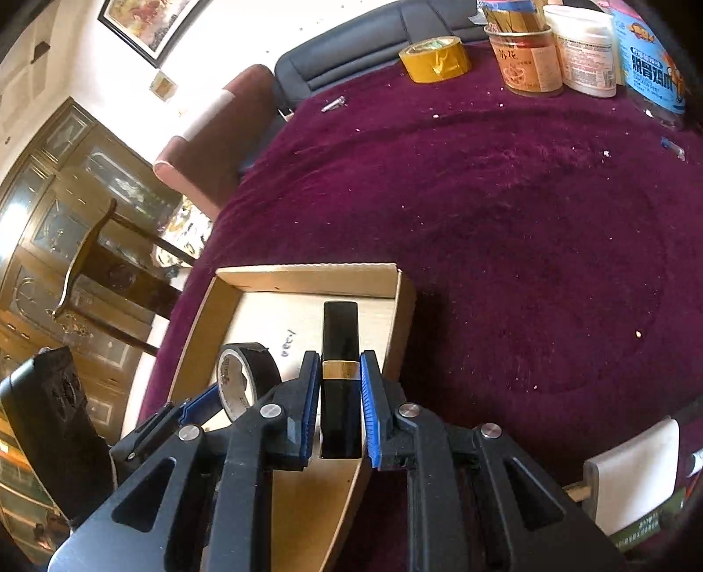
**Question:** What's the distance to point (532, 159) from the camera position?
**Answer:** Depth: 6.3 inches.

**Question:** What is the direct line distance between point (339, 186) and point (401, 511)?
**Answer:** Estimated: 11.3 inches.

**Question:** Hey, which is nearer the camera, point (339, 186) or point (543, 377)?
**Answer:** That's point (543, 377).

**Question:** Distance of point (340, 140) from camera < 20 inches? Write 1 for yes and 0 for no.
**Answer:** 1

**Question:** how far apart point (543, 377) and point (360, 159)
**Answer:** roughly 10.6 inches

